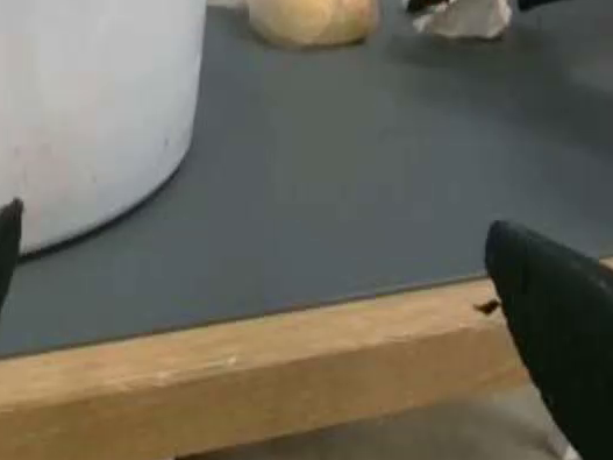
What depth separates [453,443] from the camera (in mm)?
1283

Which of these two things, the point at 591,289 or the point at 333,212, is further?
the point at 333,212

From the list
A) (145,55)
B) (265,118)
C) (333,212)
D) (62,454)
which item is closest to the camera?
(62,454)

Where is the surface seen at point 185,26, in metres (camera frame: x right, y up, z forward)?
(-0.044, 0.056, 0.202)

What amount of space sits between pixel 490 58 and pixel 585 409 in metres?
0.328

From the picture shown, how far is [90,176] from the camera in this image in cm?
18.1

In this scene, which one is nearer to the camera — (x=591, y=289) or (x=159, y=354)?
(x=591, y=289)

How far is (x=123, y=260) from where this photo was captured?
187mm

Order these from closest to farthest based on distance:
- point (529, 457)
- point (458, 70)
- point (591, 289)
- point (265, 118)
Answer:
point (591, 289), point (265, 118), point (458, 70), point (529, 457)

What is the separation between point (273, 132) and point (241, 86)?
6.1 centimetres

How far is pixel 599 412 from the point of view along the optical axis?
100 mm

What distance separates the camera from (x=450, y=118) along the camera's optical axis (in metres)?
0.314

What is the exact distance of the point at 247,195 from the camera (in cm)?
23.3

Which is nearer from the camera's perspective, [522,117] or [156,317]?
[156,317]

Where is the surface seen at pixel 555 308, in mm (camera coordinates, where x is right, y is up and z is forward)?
(43, -10, 109)

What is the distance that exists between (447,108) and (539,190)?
3.21 inches

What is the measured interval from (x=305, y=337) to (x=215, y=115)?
156 mm

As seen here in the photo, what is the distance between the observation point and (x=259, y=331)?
6.60 inches

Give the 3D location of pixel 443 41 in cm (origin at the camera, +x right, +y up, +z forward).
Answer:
(9.8, 10.4, 43.6)

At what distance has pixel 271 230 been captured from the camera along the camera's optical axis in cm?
21.3

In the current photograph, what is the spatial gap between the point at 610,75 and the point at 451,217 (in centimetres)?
21.5

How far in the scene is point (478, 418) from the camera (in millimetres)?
1349

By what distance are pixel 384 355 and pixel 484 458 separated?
3.897 ft
